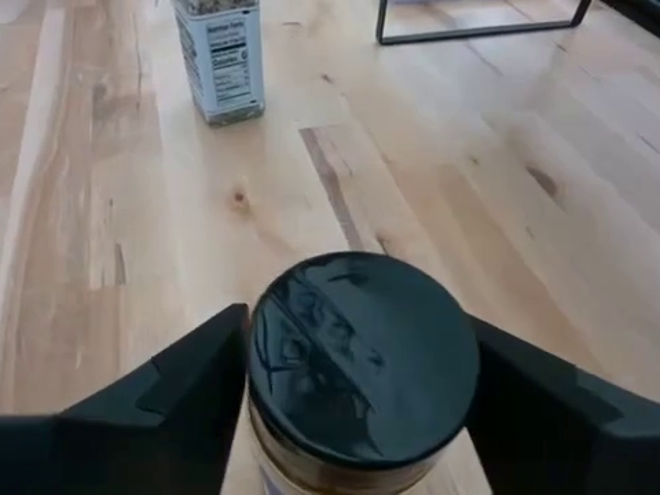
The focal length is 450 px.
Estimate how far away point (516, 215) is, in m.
0.259
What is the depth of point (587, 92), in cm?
34.4
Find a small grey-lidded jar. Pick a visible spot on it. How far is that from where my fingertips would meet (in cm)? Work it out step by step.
Where the fingertips would meet: at (350, 327), depth: about 10.9 cm
Small grey-lidded jar: at (217, 22), depth: about 25.0 cm
Forward = object depth - fingertip depth = 25.0 - 10.9 = 14.1 cm
Right of the fingertips: about -6.1 cm
Down from the fingertips: about -14.7 cm
Straight-line distance = sqrt(forward^2 + right^2 + down^2) = sqrt(14.1^2 + (-6.1)^2 + (-14.7)^2) = 21.3 cm
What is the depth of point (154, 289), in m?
0.220
